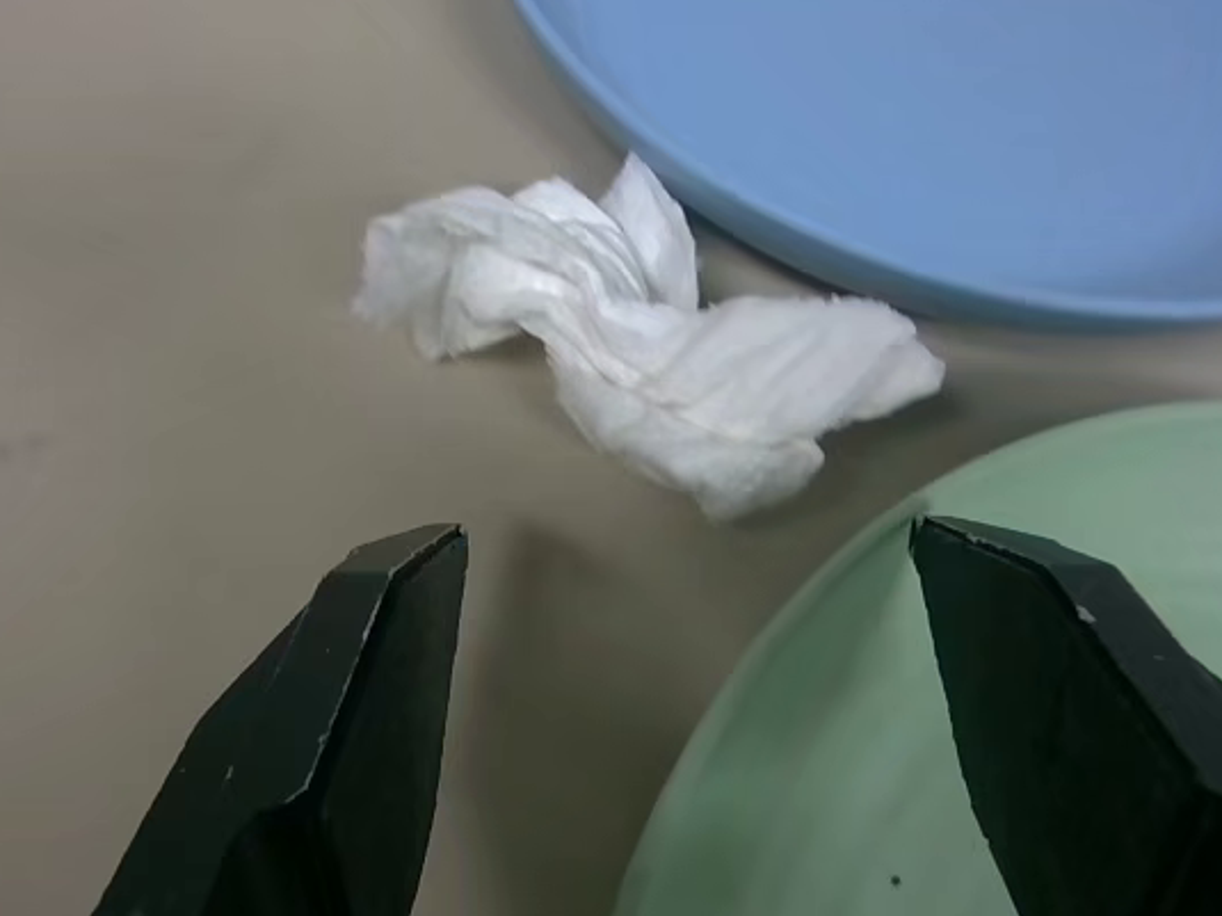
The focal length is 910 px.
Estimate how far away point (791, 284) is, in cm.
14.6
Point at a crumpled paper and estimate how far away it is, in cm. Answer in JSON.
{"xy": [633, 350], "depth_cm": 11.5}
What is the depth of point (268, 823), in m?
0.06
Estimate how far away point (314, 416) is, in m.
0.13
